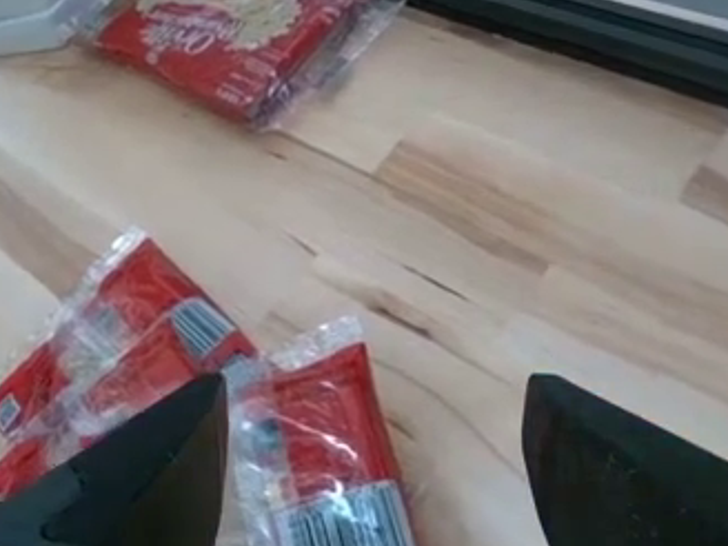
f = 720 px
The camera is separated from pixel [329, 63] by thirty-seven centimetres.
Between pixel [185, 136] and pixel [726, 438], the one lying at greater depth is pixel [185, 136].
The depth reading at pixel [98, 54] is forty-three centimetres.
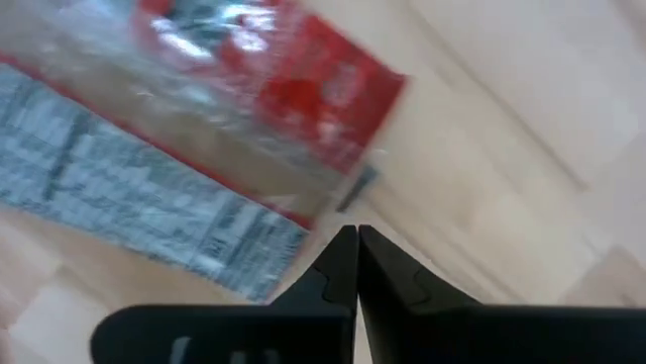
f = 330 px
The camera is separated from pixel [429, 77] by fourteen centimetres.
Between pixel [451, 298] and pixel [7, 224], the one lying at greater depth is pixel [7, 224].
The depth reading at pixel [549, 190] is fifteen centimetres.
